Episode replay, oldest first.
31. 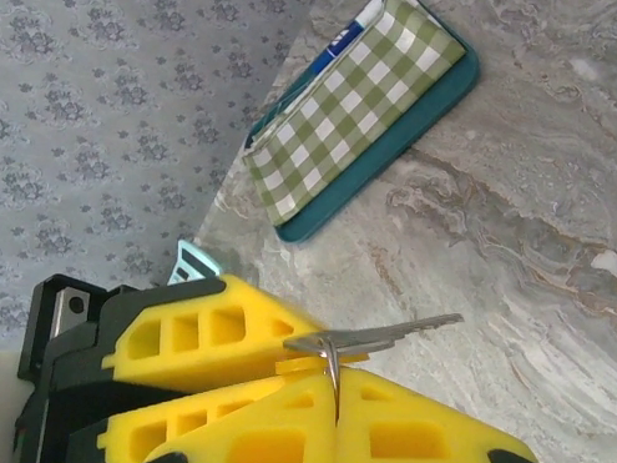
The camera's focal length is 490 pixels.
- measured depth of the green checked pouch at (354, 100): 0.59m
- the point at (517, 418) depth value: 0.38m
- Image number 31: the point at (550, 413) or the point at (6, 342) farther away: the point at (6, 342)
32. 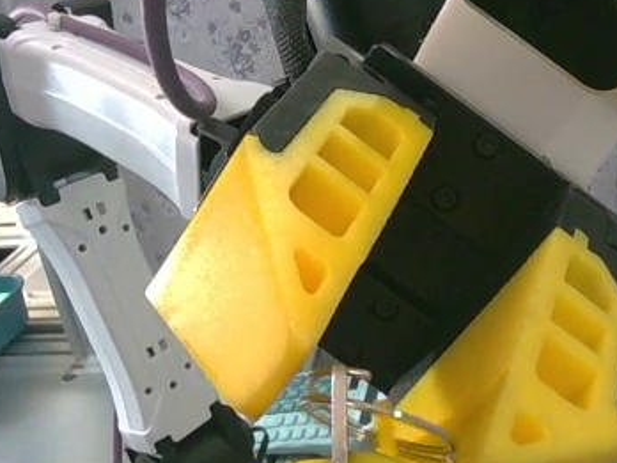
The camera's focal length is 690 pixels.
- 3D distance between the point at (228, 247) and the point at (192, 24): 0.66m
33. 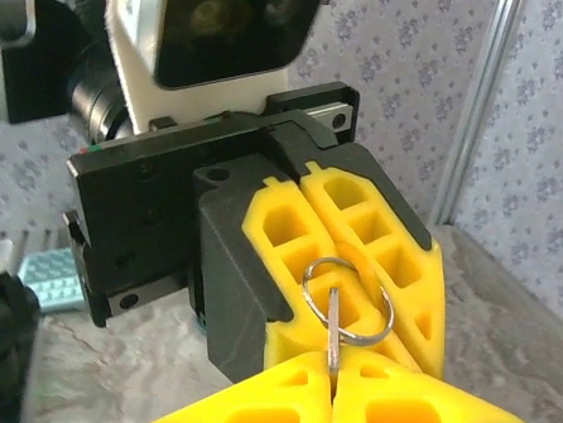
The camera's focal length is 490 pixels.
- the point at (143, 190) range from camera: 0.13m
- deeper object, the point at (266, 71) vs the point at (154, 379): the point at (154, 379)
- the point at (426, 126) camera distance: 0.91m
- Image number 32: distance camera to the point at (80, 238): 0.47m
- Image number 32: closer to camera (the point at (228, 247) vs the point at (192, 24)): the point at (228, 247)
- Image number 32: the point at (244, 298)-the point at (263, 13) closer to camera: the point at (244, 298)
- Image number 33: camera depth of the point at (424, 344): 0.11m
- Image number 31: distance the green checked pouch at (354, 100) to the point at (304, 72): 0.11m
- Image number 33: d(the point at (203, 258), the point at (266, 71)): 0.05m
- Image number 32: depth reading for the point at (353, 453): 0.09m
